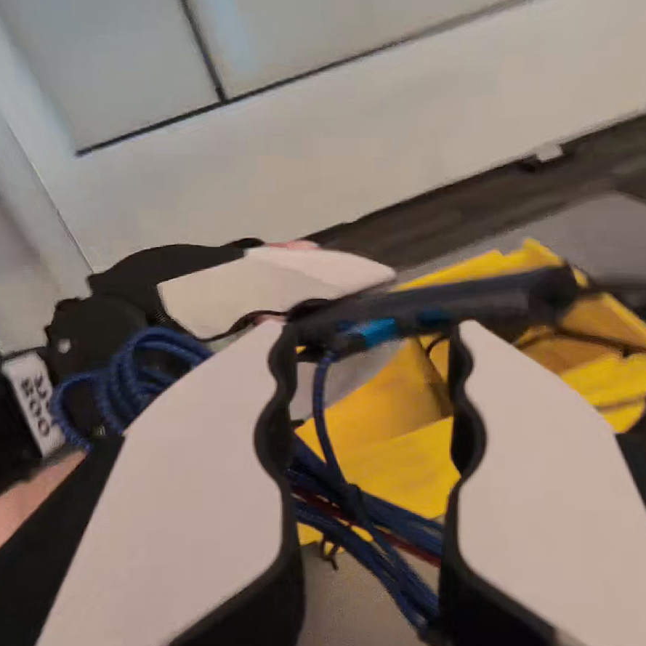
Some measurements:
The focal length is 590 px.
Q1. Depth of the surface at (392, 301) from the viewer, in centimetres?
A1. Around 18.9 centimetres.

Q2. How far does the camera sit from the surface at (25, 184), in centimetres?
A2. Roughly 260.9 centimetres.

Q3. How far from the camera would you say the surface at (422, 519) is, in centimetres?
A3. Maybe 20.4 centimetres.

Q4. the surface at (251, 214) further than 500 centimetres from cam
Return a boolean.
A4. false

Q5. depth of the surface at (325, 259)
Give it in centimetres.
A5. Looks like 22.2 centimetres.

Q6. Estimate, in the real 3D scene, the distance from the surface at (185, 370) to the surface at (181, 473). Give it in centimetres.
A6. I get 11.5 centimetres.

